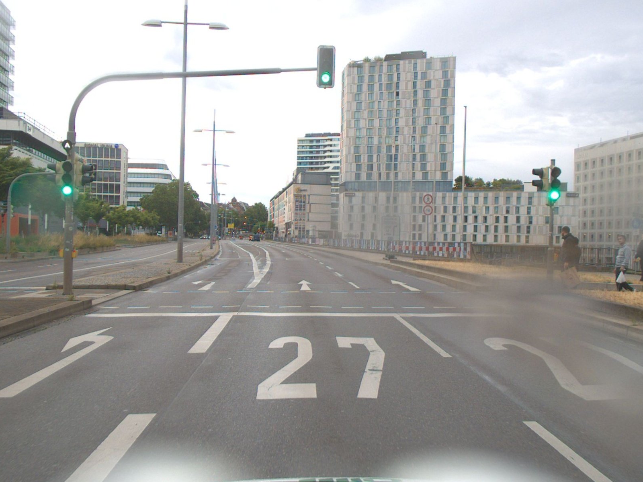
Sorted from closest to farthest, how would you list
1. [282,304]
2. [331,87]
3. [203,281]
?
[282,304] < [331,87] < [203,281]

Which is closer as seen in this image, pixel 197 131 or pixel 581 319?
pixel 581 319

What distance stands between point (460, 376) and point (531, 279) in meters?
12.7

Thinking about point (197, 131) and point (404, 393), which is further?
point (197, 131)

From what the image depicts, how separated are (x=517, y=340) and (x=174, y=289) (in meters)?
11.9

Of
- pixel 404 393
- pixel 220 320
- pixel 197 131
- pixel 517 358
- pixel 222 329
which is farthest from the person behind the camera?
pixel 197 131

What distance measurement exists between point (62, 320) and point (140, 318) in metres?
1.42

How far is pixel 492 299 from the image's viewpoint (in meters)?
16.3

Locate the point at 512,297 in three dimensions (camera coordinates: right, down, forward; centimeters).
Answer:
(491, 137, 1666)

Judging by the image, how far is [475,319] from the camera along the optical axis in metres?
12.4

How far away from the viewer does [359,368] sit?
774 cm

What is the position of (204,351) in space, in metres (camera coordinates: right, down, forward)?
(-1.59, 1.42, 8.78)

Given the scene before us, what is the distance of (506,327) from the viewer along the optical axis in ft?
37.1

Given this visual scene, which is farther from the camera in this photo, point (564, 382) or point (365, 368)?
point (365, 368)

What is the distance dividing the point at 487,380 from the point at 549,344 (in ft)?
9.00

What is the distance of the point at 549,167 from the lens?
664 inches

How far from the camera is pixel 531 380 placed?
7.08 meters

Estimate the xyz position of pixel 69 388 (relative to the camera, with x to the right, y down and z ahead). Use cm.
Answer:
(-262, 146, 674)

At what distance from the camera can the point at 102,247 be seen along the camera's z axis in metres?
67.4

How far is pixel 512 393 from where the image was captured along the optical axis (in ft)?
21.1

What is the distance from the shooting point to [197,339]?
9.92 meters

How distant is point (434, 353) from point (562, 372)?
172cm

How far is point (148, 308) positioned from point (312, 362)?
7046 mm
